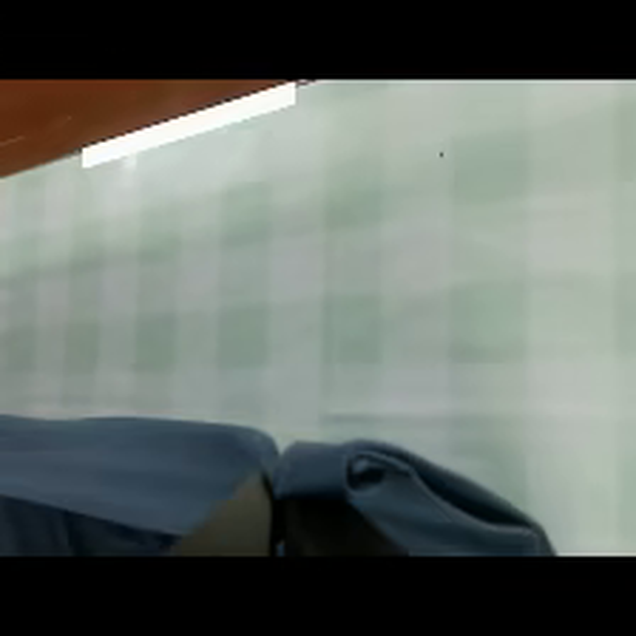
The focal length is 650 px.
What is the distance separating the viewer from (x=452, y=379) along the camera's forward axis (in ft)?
1.144

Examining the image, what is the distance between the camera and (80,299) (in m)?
0.525

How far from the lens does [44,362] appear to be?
21.31 inches

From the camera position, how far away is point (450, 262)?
35.7cm

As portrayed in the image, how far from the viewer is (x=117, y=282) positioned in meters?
0.503

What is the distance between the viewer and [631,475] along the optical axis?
297mm

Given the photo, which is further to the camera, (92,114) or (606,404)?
(92,114)

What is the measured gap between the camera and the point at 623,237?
0.311 meters

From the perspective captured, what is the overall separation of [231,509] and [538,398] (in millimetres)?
219

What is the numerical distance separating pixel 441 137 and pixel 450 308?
0.322 ft

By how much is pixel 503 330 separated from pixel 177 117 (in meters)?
0.292

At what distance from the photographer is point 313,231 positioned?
1.341ft

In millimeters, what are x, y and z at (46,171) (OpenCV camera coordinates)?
(-200, -158, 567)

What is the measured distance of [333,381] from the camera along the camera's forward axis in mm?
388

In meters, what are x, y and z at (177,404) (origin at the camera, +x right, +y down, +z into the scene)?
(-0.069, 0.036, 0.454)

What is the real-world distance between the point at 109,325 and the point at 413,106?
0.890 feet

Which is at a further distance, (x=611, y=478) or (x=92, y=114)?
(x=92, y=114)

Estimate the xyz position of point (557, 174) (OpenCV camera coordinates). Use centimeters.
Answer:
(14.3, -9.1, 33.1)

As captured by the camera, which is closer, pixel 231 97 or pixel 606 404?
pixel 606 404

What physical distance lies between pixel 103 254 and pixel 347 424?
0.255 metres

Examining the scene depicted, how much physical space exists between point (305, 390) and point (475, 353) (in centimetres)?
10.6
